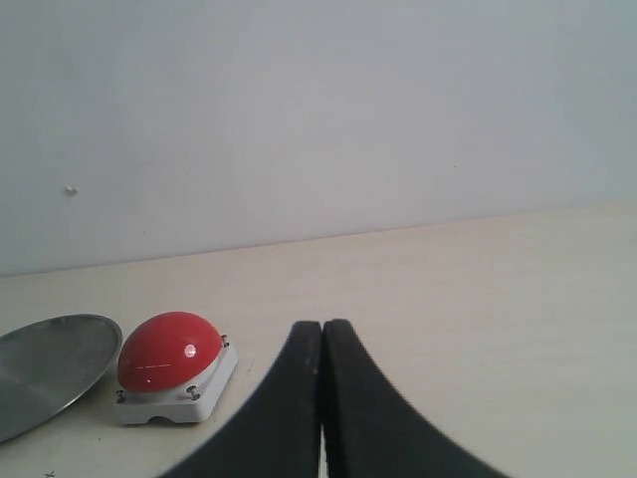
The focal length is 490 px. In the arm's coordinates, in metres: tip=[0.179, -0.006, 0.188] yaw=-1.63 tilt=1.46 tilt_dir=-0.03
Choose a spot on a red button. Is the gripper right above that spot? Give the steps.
Red button: at (173, 346)
Where the gripper would land: below the picture
Offset right in the picture ~ -0.152 m
Offset up in the picture ~ 0.230 m
Picture right, in the arm's axes = (cos(yaw), sin(yaw)) = (cos(-1.63), sin(-1.63)) = (-0.059, -0.998)
Picture up, in the arm's axes = (-sin(yaw), cos(yaw)) = (0.998, -0.059)
Move = offset right * picture right + offset up * picture up = -0.152 * (-0.059, -0.998) + 0.230 * (0.998, -0.059) = (0.239, 0.138) m
Goal = tip + move = (0.179, -0.006) + (0.239, 0.138) = (0.418, 0.132) m
Distance to move = sqrt(0.239**2 + 0.138**2) = 0.276 m
Lined up (within 0.02 m)? 0.276 >= 0.02, so no
